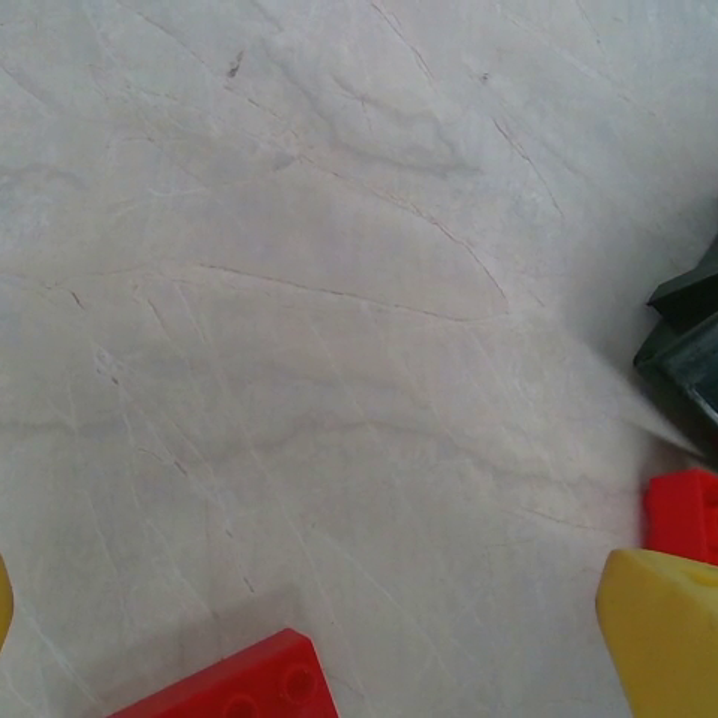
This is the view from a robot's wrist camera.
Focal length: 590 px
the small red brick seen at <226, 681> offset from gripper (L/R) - 1.9 cm to the left
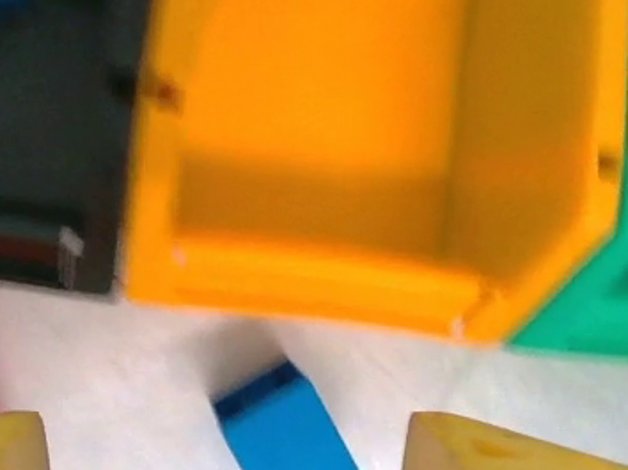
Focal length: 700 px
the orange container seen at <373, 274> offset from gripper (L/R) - 4.4 cm to the right
